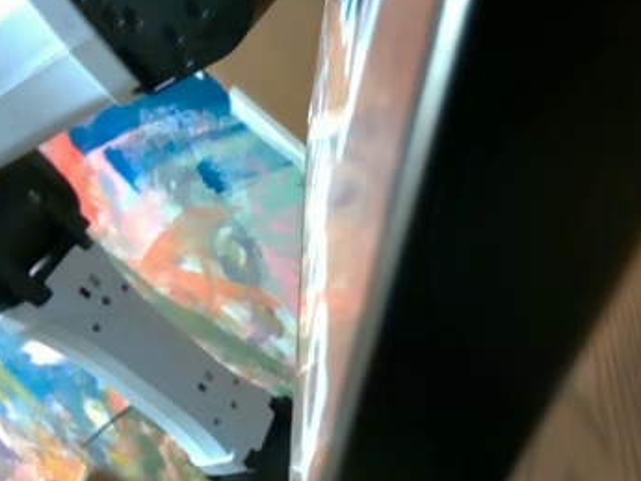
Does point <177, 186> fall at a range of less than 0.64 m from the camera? no
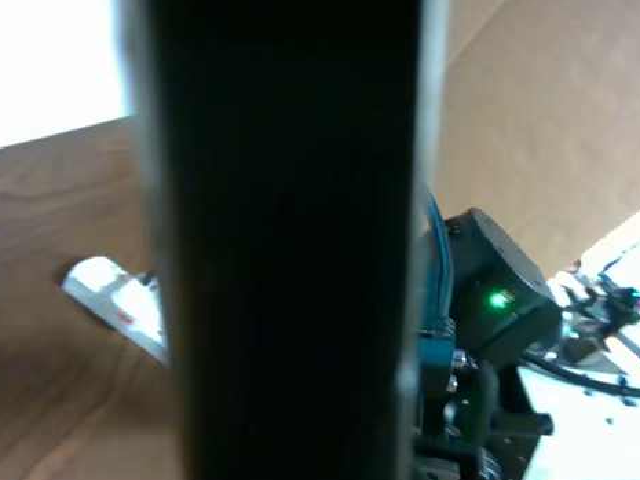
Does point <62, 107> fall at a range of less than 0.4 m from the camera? no
